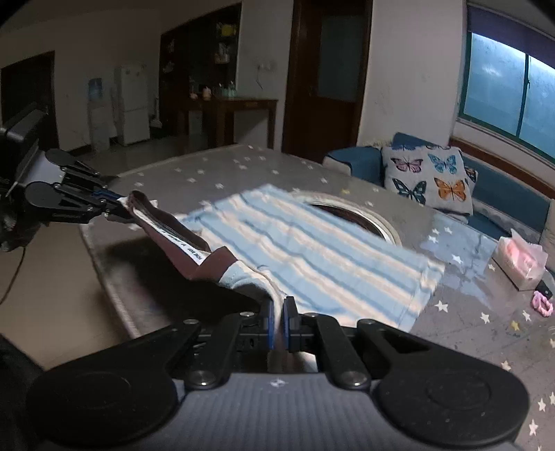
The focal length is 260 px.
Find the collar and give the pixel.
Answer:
(173, 232)

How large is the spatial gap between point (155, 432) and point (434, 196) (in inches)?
64.64

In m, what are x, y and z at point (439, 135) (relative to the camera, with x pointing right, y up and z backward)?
(1.257, 0.812, -1.596)

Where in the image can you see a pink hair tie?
(543, 304)

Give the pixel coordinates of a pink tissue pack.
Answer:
(520, 260)

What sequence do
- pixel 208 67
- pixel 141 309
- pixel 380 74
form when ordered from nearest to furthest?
pixel 141 309, pixel 380 74, pixel 208 67

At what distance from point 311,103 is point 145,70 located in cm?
301.2

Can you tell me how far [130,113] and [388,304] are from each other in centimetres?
452.1

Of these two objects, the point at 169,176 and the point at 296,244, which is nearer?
the point at 296,244

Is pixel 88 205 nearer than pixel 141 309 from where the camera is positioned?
Yes

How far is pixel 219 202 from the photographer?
20.15 inches

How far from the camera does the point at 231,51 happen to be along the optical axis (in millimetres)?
2672

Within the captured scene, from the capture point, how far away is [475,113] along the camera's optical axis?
1733 mm

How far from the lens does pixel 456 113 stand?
159.9 centimetres

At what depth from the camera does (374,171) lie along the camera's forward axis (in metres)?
1.594

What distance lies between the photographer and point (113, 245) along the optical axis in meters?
0.379

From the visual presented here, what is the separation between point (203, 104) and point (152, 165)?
181.8 cm

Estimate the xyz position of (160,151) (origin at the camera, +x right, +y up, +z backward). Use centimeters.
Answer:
(-166.3, 126.8, -327.7)

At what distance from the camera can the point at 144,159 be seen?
300.8 centimetres

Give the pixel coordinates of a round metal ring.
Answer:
[361,215]

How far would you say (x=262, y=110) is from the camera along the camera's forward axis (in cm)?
262.9
